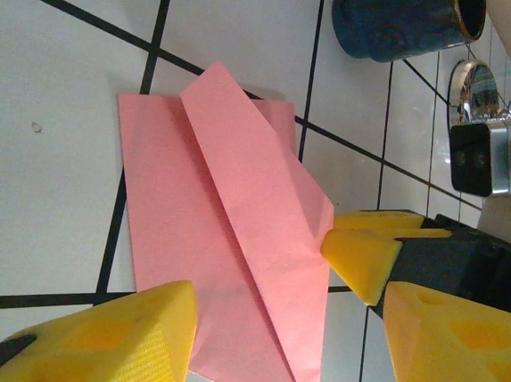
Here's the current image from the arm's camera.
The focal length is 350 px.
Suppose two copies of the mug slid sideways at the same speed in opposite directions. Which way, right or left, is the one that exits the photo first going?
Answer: Right.
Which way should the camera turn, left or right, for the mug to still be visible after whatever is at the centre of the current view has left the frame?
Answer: Right.
